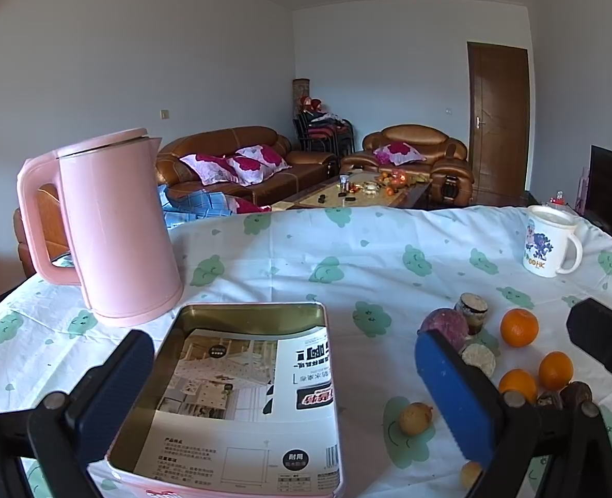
Prompt: Next: the spot at pixel [439, 199] or the spot at pixel [256, 443], which is closer to the camera? Use a full sentence.
Response: In the depth comparison of the spot at pixel [439, 199] and the spot at pixel [256, 443], the closer one is the spot at pixel [256, 443].

Prompt: Find the depth of the spot at pixel [392, 494]. Use a full sentence.
Response: The camera is separated from the spot at pixel [392, 494] by 0.16 m.

Prompt: Tell me which of the spot at pixel [49, 143] and the spot at pixel [265, 239] is more distant from the lens. Use a full sentence.
Response: Looking at the spot at pixel [49, 143] and the spot at pixel [265, 239], the one further back is the spot at pixel [49, 143].

Prompt: Which object has the greater depth, the spot at pixel [245, 186] or the spot at pixel [436, 171]? Use a full sentence.
Response: Measured from the camera, the farther of the spot at pixel [245, 186] and the spot at pixel [436, 171] is the spot at pixel [436, 171].

Prompt: Taking depth into account, what's the distance between the spot at pixel [245, 186] and the spot at pixel [436, 171]? Use a full sentence.
Response: The segment joining the spot at pixel [245, 186] and the spot at pixel [436, 171] has a length of 2.02 m.

